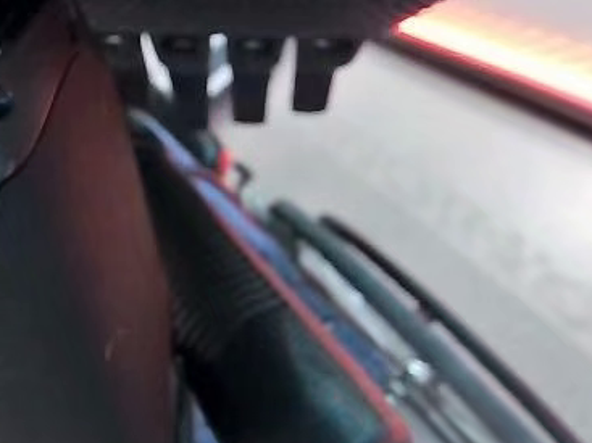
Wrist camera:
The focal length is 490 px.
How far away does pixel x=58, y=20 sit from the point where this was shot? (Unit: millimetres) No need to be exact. 51 mm.
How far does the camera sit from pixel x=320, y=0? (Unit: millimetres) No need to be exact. 66 mm.
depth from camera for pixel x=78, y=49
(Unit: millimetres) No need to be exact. 55 mm.
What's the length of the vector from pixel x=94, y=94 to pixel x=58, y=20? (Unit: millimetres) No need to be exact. 10 mm.
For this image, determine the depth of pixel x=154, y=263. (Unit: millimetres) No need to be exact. 73 mm.
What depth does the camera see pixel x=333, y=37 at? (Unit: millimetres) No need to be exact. 84 mm.
